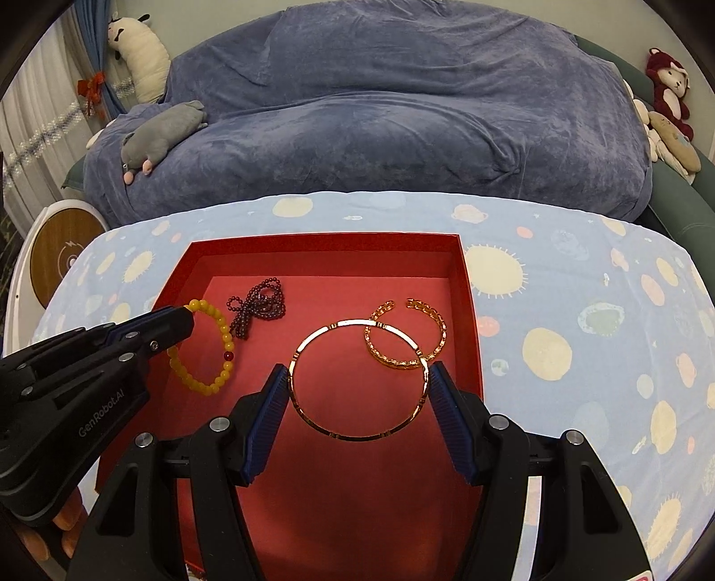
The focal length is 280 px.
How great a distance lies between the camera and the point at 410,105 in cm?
65.4

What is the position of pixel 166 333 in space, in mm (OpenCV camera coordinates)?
(-100, 17, 118)

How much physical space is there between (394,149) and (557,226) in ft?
1.613

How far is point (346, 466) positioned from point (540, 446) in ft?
0.395

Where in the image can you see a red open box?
(469, 313)

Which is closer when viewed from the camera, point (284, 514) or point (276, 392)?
point (276, 392)

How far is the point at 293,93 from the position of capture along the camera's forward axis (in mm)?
853

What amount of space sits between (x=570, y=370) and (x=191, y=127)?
134.4 cm

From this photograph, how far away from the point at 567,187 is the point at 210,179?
1070 millimetres

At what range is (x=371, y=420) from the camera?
0.547 ft

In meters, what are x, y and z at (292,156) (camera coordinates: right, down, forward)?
(-0.179, -0.388, 0.658)

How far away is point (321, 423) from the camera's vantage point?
0.553ft

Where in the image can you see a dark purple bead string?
(259, 304)

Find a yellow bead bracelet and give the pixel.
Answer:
[210, 344]

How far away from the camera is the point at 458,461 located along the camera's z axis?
0.244ft

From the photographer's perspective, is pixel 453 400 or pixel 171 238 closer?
pixel 453 400

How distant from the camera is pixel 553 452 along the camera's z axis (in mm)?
63

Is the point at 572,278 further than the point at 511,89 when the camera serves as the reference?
No

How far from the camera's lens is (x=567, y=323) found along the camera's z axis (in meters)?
0.188

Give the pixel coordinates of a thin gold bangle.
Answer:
(357, 380)

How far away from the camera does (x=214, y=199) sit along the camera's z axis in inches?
29.42

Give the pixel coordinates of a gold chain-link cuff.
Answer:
[406,339]
